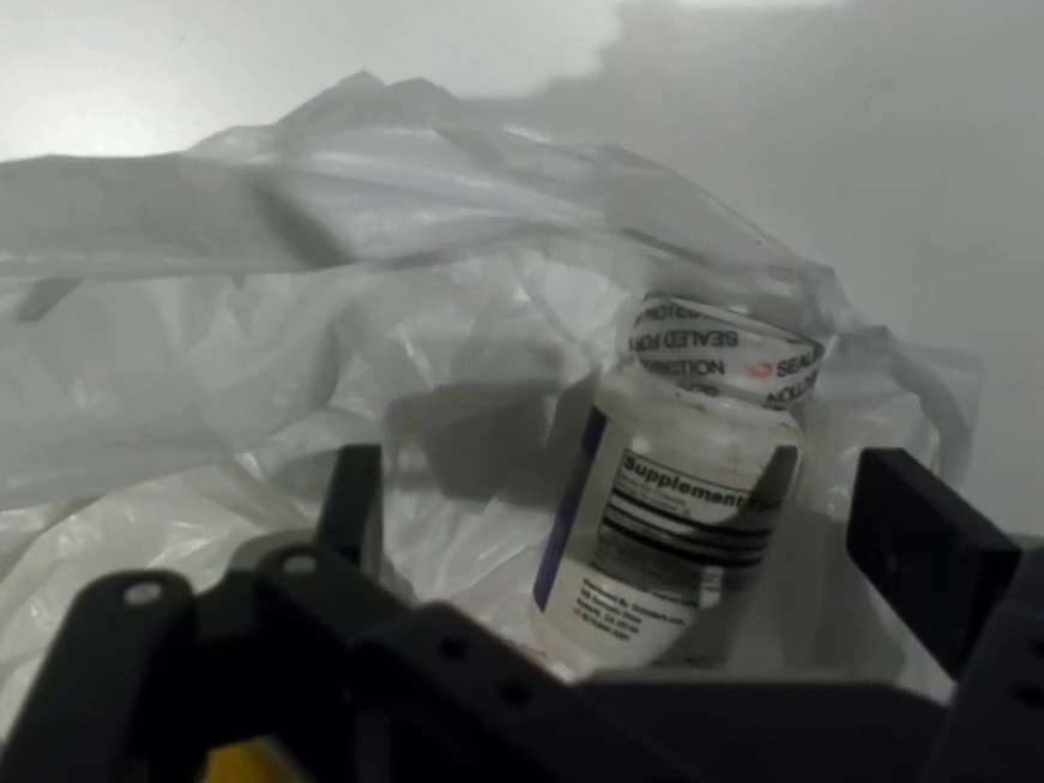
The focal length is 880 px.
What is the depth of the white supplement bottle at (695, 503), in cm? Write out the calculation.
Actual size ≈ 4.2 cm
Opposite edges: (577, 465), (774, 529)
Apparent size = sqrt((774 - 577)^2 + (529 - 465)^2) = 207 px
Distance = focal length * actual size / apparent size = 880 * 4.2 / 207 = 17.9 cm
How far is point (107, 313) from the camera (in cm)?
18.2
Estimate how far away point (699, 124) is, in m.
0.210
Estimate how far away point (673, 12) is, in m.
0.204
